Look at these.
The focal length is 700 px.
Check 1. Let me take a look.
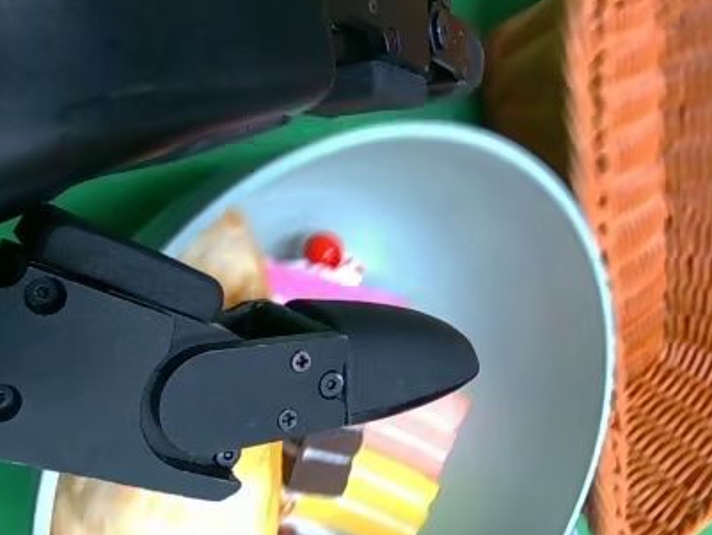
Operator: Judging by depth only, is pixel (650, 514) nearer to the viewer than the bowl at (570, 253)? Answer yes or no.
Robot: No
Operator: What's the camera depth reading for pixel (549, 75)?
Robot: 24.3 cm
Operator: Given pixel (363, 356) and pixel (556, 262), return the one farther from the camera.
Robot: Pixel (556, 262)
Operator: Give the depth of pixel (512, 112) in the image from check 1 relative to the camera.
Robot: 28.4 cm
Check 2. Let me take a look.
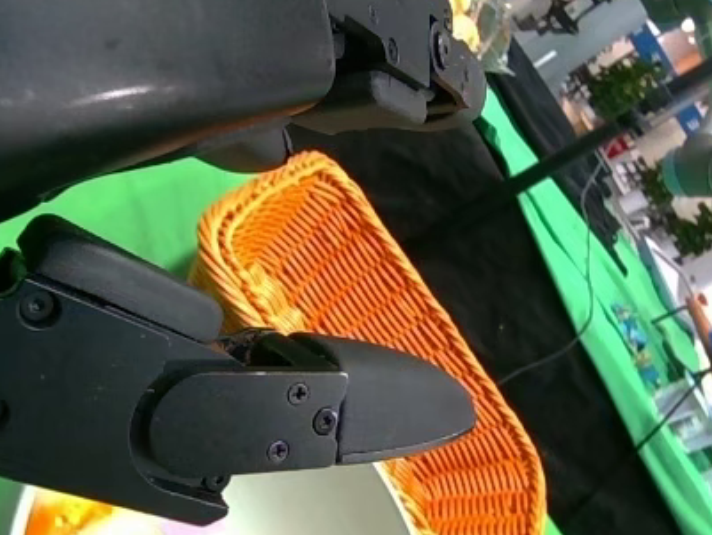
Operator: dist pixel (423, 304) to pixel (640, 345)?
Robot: 70.0 cm
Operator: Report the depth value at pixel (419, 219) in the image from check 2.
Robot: 101.1 cm
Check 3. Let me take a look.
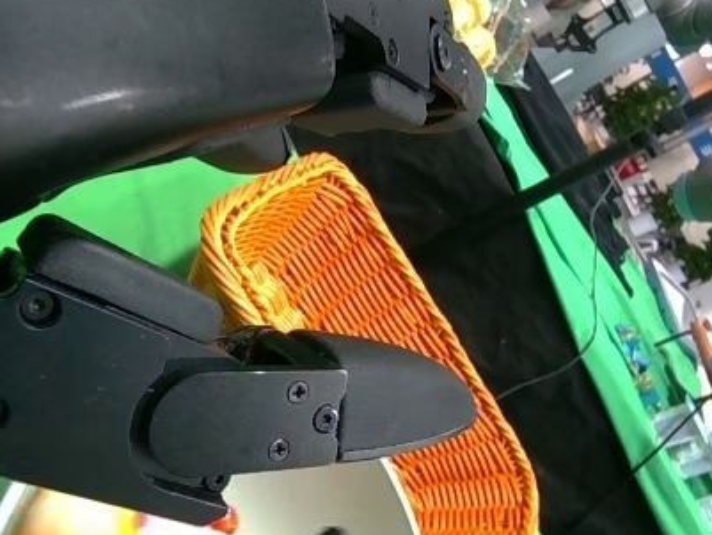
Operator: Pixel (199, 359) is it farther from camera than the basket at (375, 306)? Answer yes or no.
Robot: No
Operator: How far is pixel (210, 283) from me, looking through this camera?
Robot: 32.0 cm
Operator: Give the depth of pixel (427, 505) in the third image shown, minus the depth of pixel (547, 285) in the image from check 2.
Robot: -48.1 cm
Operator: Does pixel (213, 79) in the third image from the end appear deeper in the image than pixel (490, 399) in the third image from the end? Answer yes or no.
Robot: No
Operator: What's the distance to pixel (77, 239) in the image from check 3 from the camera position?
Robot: 7.6 cm
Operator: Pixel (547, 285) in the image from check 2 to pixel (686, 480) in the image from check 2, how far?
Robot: 32.0 cm
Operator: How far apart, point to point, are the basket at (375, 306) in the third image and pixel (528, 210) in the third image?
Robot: 52.6 cm
